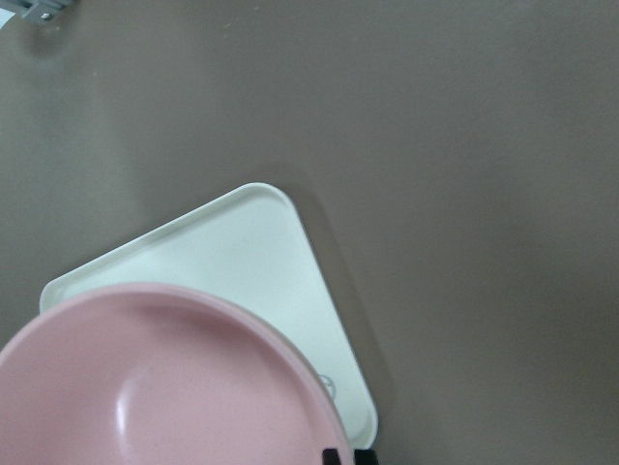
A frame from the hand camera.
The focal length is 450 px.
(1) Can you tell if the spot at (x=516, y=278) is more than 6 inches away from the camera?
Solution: yes
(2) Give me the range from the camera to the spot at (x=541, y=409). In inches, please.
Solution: 11.4 inches
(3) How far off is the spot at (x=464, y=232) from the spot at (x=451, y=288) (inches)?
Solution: 1.6 inches
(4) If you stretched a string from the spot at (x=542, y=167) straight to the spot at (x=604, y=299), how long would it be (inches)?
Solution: 3.5 inches
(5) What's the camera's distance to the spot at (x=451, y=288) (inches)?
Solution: 12.0 inches
